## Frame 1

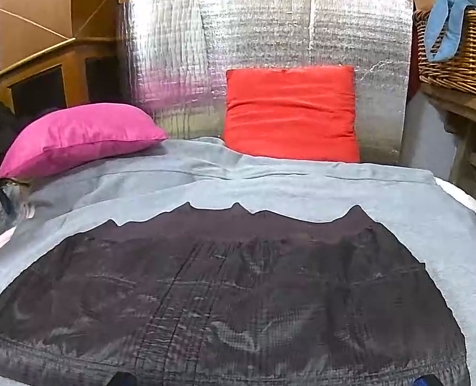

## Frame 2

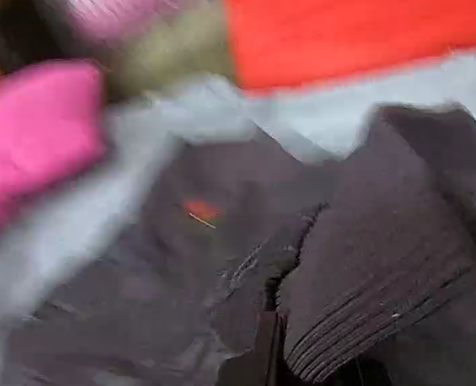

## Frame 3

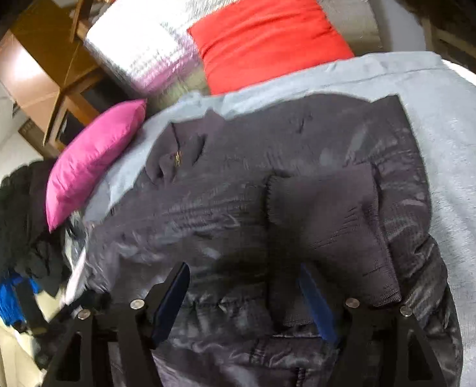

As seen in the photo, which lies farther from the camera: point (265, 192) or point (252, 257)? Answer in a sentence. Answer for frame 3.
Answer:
Checking point (265, 192) against point (252, 257), the farther from the camera turns out to be point (265, 192).
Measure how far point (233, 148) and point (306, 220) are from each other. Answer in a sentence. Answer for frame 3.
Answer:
Point (233, 148) and point (306, 220) sit about 0.129 metres from each other.
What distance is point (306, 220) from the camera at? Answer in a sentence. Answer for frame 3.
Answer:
The range from the camera to point (306, 220) is 0.123 metres.
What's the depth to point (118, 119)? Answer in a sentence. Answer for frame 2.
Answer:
Point (118, 119) appears at a camera distance of 0.498 metres.
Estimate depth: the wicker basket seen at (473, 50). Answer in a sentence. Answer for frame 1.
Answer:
From the lens, the wicker basket seen at (473, 50) is about 0.569 metres away.
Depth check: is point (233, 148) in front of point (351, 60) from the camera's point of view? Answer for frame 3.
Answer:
Yes
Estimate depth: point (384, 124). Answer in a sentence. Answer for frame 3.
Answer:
In camera coordinates, point (384, 124) has a depth of 0.116 metres.
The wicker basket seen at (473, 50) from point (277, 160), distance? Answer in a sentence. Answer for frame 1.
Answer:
The direct distance between the wicker basket seen at (473, 50) and point (277, 160) works out to 0.570 metres.
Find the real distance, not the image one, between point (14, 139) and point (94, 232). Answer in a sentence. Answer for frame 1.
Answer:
Taking depth into account, point (14, 139) and point (94, 232) are 0.462 metres apart.
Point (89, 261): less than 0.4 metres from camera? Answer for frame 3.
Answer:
Yes
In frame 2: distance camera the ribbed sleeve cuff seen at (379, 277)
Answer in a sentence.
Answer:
The distance between the lens and the ribbed sleeve cuff seen at (379, 277) is 0.085 metres.
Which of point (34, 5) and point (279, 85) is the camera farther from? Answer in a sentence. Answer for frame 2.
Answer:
Of point (34, 5) and point (279, 85), the camera is farther from point (34, 5).
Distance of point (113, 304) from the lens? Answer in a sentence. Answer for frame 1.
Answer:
The depth of point (113, 304) is 0.303 metres.
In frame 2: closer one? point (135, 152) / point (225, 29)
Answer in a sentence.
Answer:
In the comparison between point (135, 152) and point (225, 29), the closer to the camera is point (135, 152).
